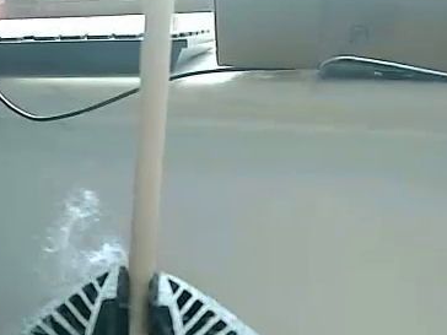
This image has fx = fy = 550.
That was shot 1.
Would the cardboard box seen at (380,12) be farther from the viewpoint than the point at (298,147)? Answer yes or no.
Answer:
no
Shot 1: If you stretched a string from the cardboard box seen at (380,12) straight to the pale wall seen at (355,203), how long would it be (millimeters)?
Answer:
about 117 millimeters
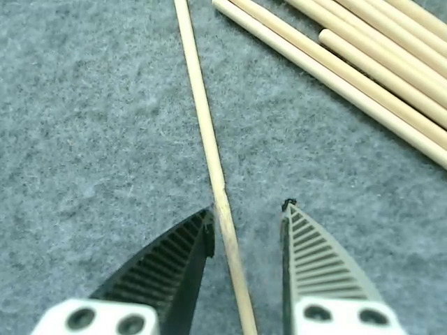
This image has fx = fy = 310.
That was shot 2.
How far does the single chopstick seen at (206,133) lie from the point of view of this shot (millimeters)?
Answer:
about 139 millimeters
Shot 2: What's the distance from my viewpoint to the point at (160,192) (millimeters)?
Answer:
about 142 millimeters
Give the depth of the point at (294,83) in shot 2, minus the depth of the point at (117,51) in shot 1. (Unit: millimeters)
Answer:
-216 millimeters
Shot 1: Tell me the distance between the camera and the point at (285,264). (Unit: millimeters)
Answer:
about 383 millimeters
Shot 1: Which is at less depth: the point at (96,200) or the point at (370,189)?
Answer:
the point at (370,189)
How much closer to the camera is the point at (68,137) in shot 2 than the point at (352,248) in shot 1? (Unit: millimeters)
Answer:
212 millimeters
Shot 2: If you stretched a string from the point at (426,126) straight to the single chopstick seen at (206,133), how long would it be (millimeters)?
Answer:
about 88 millimeters
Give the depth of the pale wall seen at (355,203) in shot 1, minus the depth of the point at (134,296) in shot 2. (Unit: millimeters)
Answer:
269 millimeters
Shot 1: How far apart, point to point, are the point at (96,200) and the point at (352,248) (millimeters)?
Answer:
about 188 millimeters
